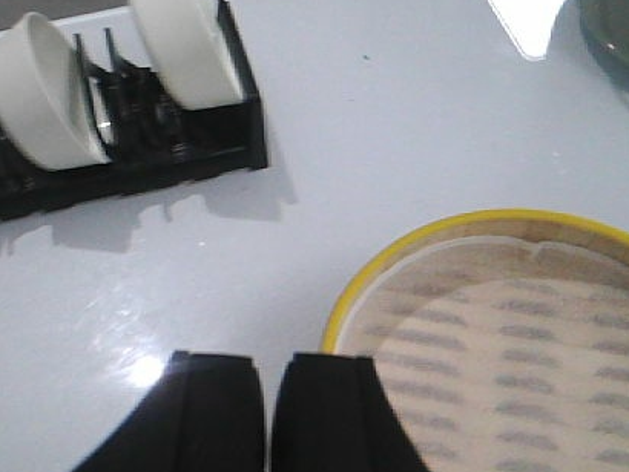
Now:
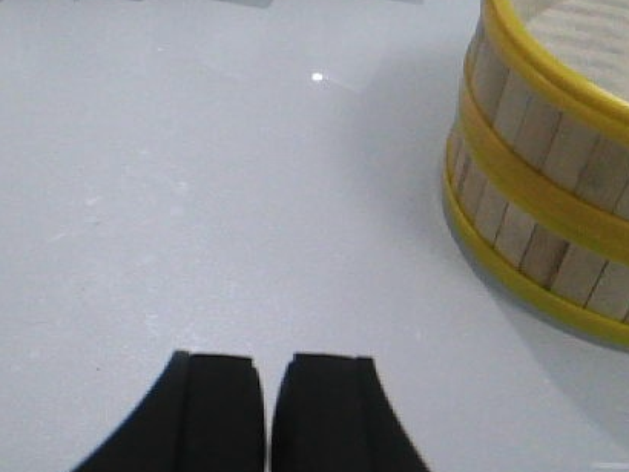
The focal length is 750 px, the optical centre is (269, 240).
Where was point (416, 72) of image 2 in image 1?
[282, 322]
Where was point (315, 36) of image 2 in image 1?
[178, 285]
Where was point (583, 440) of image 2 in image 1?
out of view
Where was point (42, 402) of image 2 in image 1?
out of view
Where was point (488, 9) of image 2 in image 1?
hidden
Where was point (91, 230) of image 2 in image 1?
out of view
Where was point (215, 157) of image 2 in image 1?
out of view
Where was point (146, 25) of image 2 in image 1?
[4, 301]
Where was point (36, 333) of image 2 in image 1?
out of view
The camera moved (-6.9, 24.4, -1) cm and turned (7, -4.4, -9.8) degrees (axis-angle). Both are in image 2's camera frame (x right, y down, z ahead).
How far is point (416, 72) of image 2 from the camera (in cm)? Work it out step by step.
Match in image 1: (282, 322)
Lens distortion: small
Without the rotation = (282, 322) rotated by (-7, 4.4, 9.8) degrees = (318, 423)
Disparity in y = 423 - 72 = 351 px
Pixels from centre = 423 - 240 = 183 px
Depth = (focal length * move down - pixels from centre * move ahead) / disparity = (750 * 24.4 - 183 * (-1)) / 351 = (18300 - (-183)) / 351 = 18483 / 351 = 52.7 cm
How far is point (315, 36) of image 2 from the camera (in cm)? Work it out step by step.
Match in image 1: (178, 285)
Lens distortion: small
Without the rotation = (178, 285) rotated by (-7, 4.4, 9.8) degrees = (221, 366)
Disparity in y = 366 - 36 = 330 px
Pixels from centre = 366 - 240 = 126 px
Depth = (focal length * move down - pixels from centre * move ahead) / disparity = (750 * 24.4 - 126 * (-1)) / 330 = (18300 - (-126)) / 330 = 18426 / 330 = 55.8 cm
